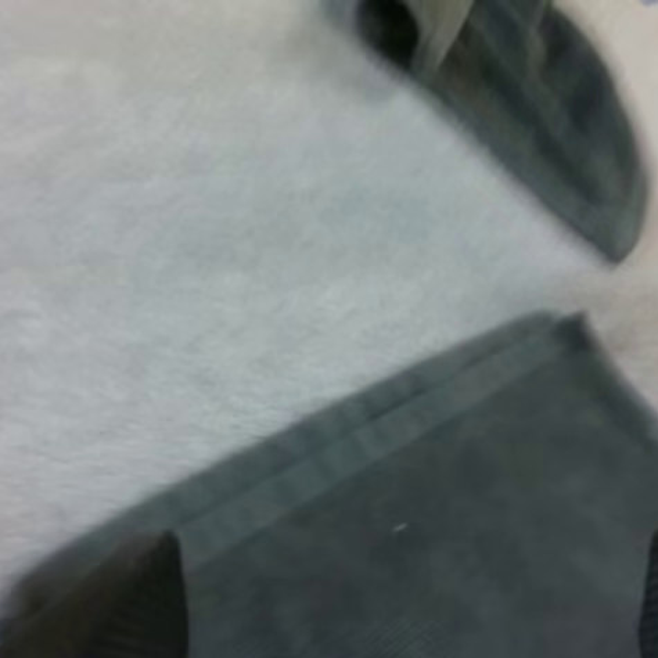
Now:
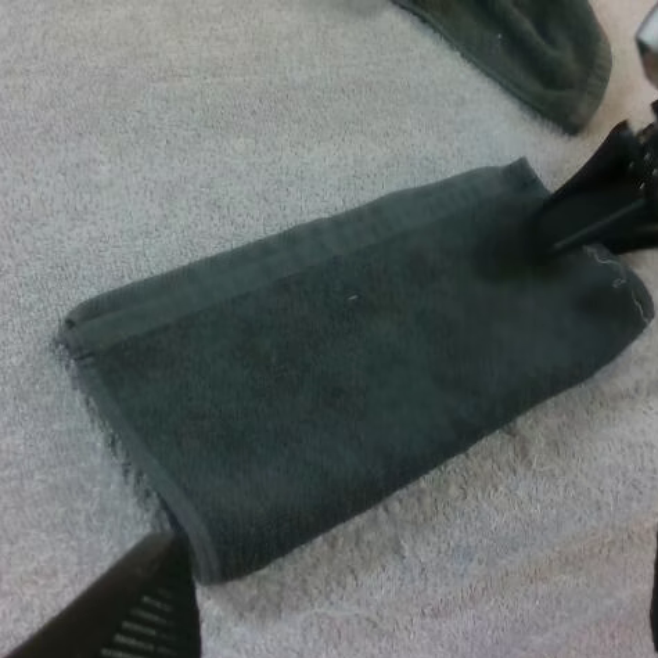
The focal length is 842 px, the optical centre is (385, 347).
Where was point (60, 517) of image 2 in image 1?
out of view
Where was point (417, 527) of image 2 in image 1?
out of view
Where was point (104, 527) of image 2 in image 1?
out of view
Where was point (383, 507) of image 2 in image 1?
out of view
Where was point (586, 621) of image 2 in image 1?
out of view
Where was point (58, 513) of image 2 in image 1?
out of view
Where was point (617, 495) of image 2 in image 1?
out of view
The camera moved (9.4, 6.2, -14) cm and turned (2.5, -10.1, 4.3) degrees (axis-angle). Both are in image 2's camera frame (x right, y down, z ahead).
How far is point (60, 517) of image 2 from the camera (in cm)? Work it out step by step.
Same point in image 1: out of view, so can't triangulate
Estimated depth ≈ 28.9 cm
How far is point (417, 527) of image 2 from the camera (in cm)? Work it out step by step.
Same point in image 1: out of view, so can't triangulate
Estimated depth ≈ 34.2 cm
